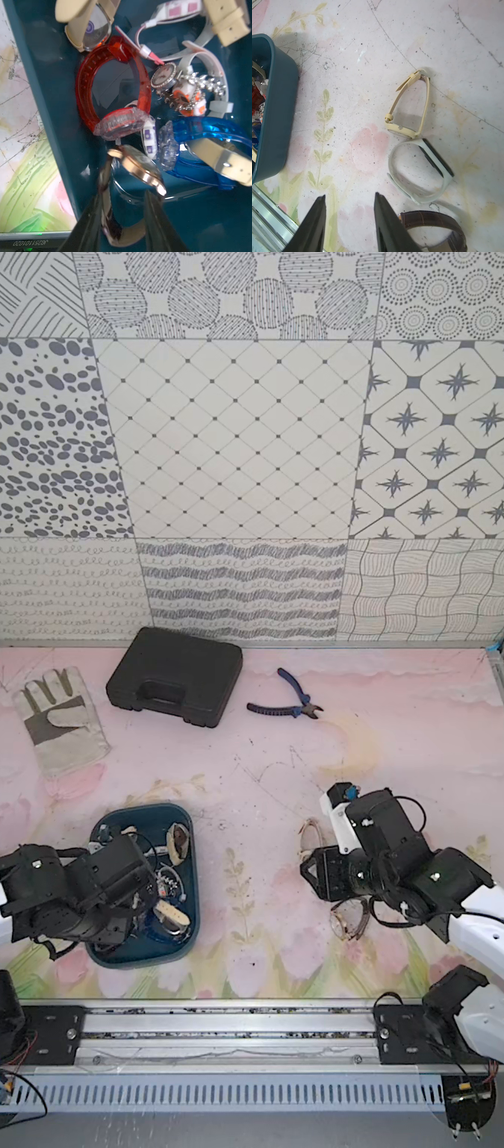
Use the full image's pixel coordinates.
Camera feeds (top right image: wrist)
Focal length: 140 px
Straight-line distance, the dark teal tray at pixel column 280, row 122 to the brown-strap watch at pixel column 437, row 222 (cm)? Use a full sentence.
Measured point to point, the dark teal tray at pixel column 280, row 122 and the brown-strap watch at pixel column 437, row 222 are 25 centimetres apart.
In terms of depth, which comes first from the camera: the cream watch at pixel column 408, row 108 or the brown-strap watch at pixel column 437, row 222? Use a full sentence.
Of the cream watch at pixel column 408, row 108 and the brown-strap watch at pixel column 437, row 222, the one in front from the camera's view is the brown-strap watch.
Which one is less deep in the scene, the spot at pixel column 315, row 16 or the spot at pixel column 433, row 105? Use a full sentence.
Between the spot at pixel column 315, row 16 and the spot at pixel column 433, row 105, the lens is nearest to the spot at pixel column 433, row 105.
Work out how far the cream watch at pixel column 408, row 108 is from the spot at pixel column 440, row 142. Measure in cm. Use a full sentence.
The spot at pixel column 440, row 142 lies at a distance from the cream watch at pixel column 408, row 108 of about 5 centimetres.
